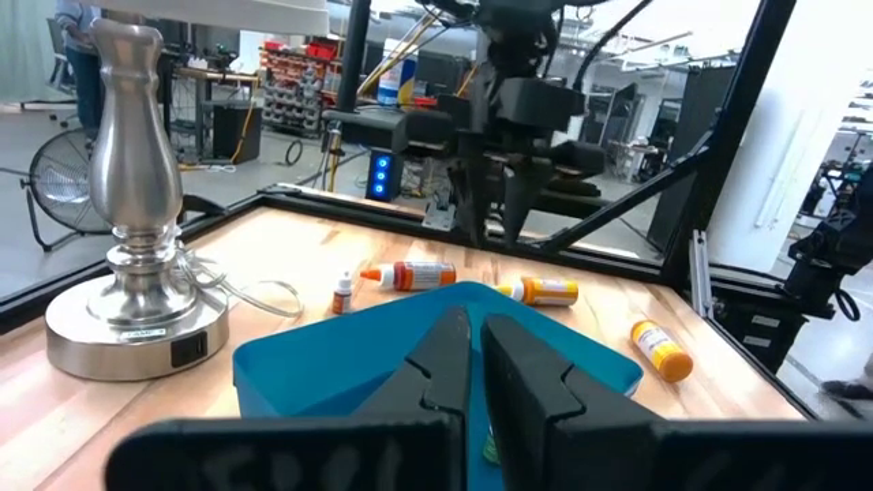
In order to align with the teal-blue tray at (x=310, y=370), should the arm translate left or right? Return JSON.
=> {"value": "left"}
To point my fingers straight at the teal-blue tray at (x=310, y=370), up or down in my image? Return JSON.
=> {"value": "down"}
